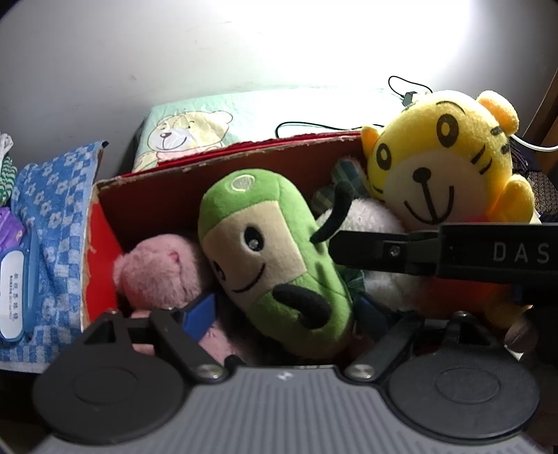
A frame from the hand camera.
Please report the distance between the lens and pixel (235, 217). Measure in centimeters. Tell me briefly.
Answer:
Depth: 13.6 cm.
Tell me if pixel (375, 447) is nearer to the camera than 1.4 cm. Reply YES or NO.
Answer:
NO
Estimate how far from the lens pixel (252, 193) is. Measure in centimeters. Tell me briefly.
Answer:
It's 14.1 cm away.
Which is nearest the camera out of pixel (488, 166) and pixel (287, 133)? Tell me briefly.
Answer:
Looks like pixel (488, 166).
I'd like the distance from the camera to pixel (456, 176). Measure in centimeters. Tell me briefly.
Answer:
Roughly 13.6 cm.
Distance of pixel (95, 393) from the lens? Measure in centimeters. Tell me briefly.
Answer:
Pixel (95, 393) sits about 4.0 cm away.
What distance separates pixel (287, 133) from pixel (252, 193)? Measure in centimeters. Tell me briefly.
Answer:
I'd say 31.3 cm.
